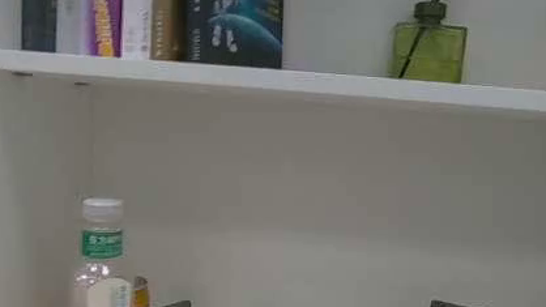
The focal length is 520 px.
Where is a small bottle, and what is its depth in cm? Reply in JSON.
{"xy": [438, 45], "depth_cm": 64.1}
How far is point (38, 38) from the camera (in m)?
0.531
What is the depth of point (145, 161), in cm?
72.1
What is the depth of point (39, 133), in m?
0.576
